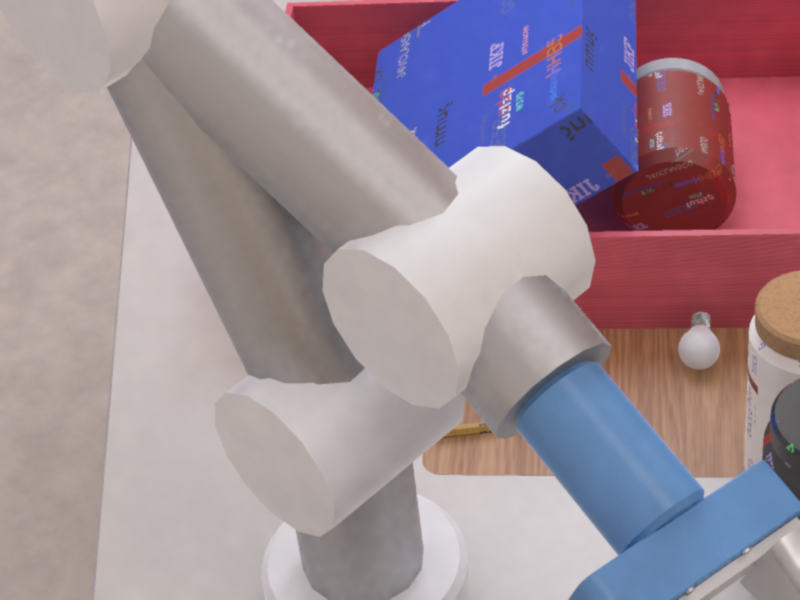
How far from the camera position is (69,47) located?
2.790 feet

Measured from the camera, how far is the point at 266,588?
1.028 meters

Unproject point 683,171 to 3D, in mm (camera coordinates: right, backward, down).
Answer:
(176, -1202, -80)

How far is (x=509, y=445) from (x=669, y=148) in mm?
216

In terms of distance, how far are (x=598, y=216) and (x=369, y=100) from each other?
437 mm

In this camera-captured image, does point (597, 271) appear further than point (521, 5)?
No

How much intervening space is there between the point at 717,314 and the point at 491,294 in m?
0.376

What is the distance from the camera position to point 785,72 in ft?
4.486

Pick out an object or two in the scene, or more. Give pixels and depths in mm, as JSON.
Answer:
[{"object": "jar", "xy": [679, 151], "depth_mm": 1197}]

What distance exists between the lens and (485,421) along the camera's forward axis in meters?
0.860

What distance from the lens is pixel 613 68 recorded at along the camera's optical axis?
1.191 m

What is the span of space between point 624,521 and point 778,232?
366 millimetres

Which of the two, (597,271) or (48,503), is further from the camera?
(48,503)

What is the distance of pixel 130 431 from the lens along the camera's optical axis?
117.1 centimetres

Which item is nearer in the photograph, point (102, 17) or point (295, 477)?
point (102, 17)

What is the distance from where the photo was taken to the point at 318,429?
2.973ft

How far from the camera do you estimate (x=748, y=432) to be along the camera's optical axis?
1.062 m

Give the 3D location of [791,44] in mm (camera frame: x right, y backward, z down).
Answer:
(273, -1351, -178)
